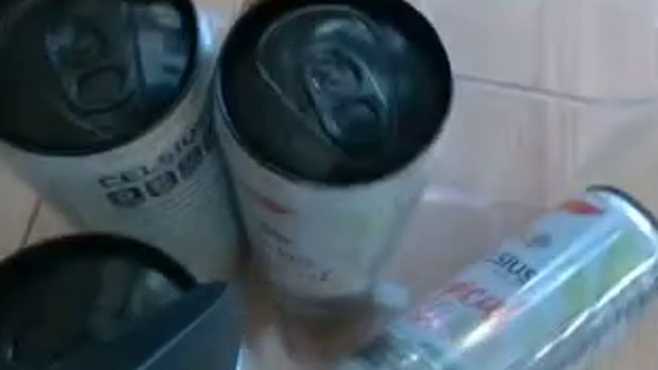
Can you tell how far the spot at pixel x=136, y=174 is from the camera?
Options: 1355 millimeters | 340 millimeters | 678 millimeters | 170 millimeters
170 millimeters
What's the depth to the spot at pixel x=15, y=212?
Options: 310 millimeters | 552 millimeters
310 millimeters
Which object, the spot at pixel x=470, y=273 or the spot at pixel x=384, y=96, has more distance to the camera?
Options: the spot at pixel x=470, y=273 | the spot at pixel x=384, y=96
the spot at pixel x=470, y=273
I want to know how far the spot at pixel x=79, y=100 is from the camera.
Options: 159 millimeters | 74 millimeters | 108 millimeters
159 millimeters
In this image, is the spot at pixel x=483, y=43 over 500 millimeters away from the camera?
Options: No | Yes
No
